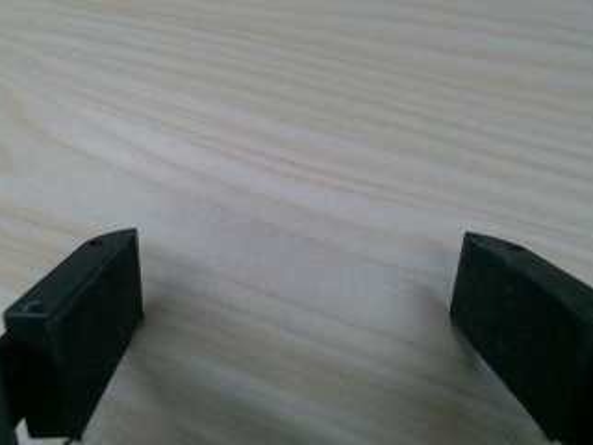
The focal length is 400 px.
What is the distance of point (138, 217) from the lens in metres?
0.112

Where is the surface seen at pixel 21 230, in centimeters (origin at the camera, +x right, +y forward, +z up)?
(-7.8, 10.6, -0.2)

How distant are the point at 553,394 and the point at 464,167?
76 millimetres

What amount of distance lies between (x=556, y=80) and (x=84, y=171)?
0.540ft

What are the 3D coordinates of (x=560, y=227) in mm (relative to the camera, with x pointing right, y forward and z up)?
(74, 121, -1)

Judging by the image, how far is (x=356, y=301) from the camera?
10.5cm

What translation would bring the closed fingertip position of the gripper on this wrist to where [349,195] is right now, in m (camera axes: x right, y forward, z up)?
(0.018, 0.008, 0.014)

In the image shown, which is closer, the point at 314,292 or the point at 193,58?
the point at 314,292

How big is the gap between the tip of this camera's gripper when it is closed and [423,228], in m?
0.038

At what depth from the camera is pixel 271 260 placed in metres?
0.108

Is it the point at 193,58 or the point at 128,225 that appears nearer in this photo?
the point at 128,225

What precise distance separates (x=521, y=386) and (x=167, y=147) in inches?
4.26

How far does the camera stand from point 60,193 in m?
0.113

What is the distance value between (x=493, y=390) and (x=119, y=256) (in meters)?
0.089

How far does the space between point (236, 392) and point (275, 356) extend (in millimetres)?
12

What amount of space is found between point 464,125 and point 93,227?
121 mm

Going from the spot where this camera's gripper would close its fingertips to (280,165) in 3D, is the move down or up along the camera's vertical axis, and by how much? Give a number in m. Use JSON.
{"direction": "up", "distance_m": 0.024}

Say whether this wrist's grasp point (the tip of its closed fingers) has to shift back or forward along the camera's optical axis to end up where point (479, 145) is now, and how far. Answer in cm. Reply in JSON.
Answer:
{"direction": "forward", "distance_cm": 2.1}

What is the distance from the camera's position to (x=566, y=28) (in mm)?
168

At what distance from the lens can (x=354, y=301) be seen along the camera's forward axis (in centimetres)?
10.5

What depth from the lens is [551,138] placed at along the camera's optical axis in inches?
5.44

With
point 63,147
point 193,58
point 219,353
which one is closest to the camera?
point 219,353

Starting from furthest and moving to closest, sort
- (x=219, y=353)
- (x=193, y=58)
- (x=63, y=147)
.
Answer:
(x=193, y=58) > (x=63, y=147) > (x=219, y=353)

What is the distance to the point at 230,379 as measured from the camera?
9.3cm

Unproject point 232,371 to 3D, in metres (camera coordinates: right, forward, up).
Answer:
(-0.015, 0.094, -0.035)

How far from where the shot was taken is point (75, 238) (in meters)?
0.107

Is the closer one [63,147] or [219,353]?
[219,353]
